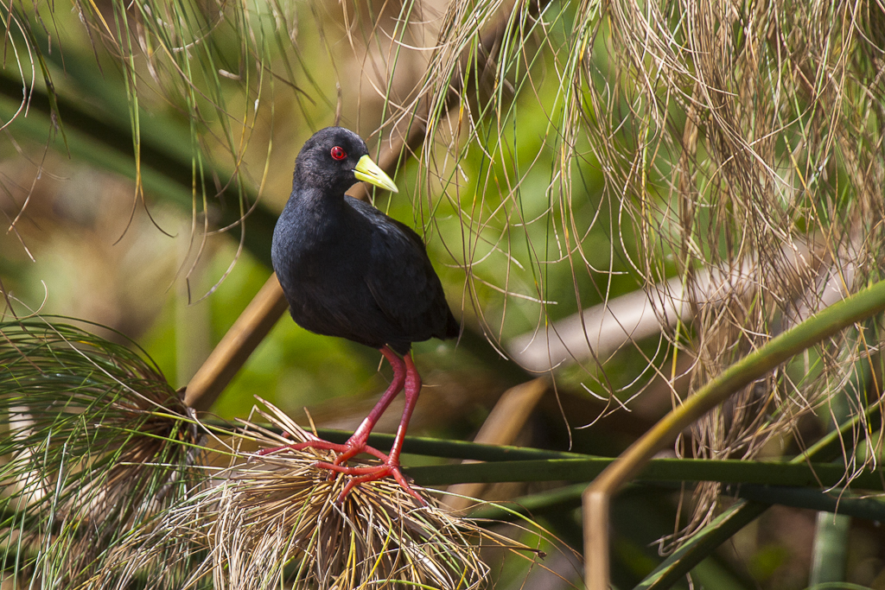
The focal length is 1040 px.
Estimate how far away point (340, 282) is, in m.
0.468
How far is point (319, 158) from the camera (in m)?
0.455
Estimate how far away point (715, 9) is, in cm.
48.0
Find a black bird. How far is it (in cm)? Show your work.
Pixel: (359, 282)
Edges: (321, 130), (422, 502)
Apparent span = sqrt((422 - 321)^2 + (502 - 130)^2) = 385 px
Actual span ≈ 17.5 cm
Distance = focal length * actual span / apparent span = 1040 * 17.5 / 385 = 47.3 cm
